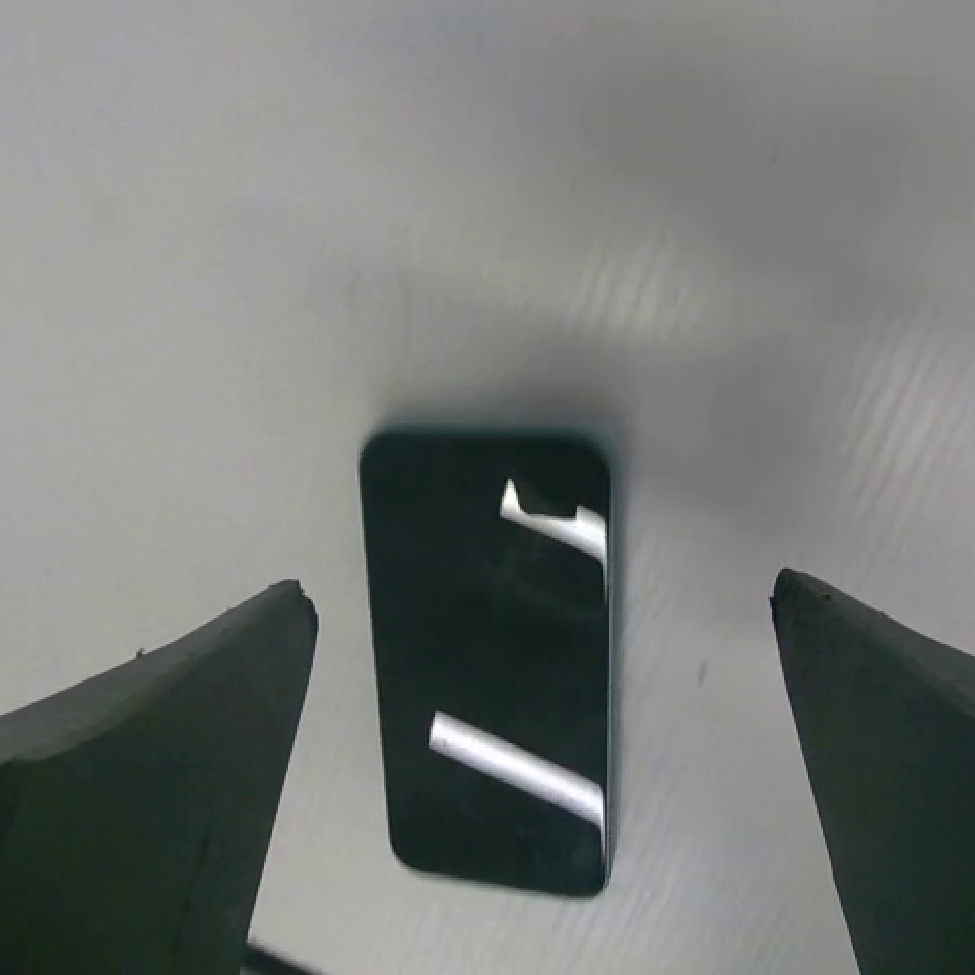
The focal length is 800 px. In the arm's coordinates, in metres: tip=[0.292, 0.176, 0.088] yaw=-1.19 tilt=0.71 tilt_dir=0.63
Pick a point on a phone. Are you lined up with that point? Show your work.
Phone: pixel (490, 661)
Going straight down, the gripper lands at: (599, 514)
Gap right in the image: about -0.033 m
Gap up in the image: about -0.046 m
Image right, in the arm's axes = (cos(yaw), sin(yaw)) = (cos(-1.19), sin(-1.19)) = (0.372, -0.928)
Image up, in the arm's axes = (-sin(yaw), cos(yaw)) = (0.928, 0.372)
Move = gap right * image right + gap up * image up = -0.033 * (0.372, -0.928) + (-0.046) * (0.928, 0.372) = (-0.055, 0.014) m
Target = tip + move = (0.292, 0.176) + (-0.055, 0.014) = (0.237, 0.190) m
Length of the move = sqrt((-0.055)^2 + 0.014^2) = 0.057 m
Lined up (within 0.02 m)? 0.057 >= 0.02, so no
